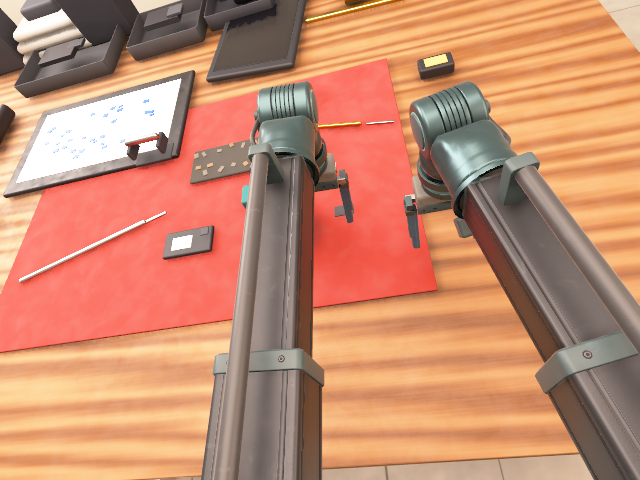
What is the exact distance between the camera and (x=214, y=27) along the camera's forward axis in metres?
1.23

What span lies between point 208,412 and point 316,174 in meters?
0.44

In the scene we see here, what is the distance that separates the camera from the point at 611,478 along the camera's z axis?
0.24 m

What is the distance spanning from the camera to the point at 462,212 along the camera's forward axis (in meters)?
0.38

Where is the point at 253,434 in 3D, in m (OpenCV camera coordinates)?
(-0.046, 0.135, 0.272)

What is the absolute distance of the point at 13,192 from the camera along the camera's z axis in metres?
1.06

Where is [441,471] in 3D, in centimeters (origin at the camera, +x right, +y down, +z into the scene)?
(35.0, 66.8, 113.5)

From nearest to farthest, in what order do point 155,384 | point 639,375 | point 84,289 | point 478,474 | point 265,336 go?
point 639,375 → point 265,336 → point 155,384 → point 84,289 → point 478,474

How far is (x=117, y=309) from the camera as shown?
0.78m

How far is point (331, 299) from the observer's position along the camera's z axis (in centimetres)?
67.5

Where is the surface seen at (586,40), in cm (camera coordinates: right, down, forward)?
(56.5, -42.3, 83.4)

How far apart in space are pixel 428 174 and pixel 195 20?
3.934 ft

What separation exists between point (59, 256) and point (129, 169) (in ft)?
0.86

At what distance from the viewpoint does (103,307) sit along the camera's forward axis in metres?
0.79

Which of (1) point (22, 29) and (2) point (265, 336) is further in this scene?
(1) point (22, 29)

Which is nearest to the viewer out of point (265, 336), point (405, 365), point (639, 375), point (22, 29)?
point (639, 375)

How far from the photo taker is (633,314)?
218 millimetres

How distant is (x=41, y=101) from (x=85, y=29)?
29.0 centimetres

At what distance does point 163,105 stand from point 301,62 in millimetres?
395

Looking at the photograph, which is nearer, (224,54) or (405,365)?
(405,365)

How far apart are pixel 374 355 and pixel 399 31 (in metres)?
0.83

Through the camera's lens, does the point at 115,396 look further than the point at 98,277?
No

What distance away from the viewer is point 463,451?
20.60 inches
